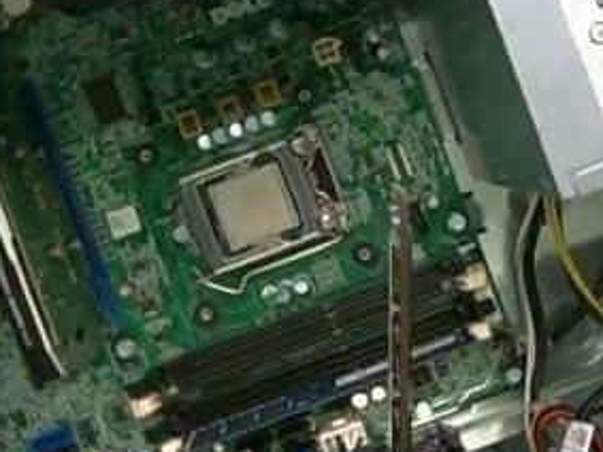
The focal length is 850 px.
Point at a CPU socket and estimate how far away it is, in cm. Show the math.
Pixel: (267, 205)
Opposite edges: (191, 234), (332, 180)
Size in the image = √((332 − 191)² + (234 − 180)²) = 151 px
Physical size ≈ 6.6 cm
Depth = focal length × physical size ÷ size in the image = 850 × 6.6 ÷ 151 = 37.2 cm
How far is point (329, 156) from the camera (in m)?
0.372
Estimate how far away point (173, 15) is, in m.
0.365
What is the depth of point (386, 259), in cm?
37.6
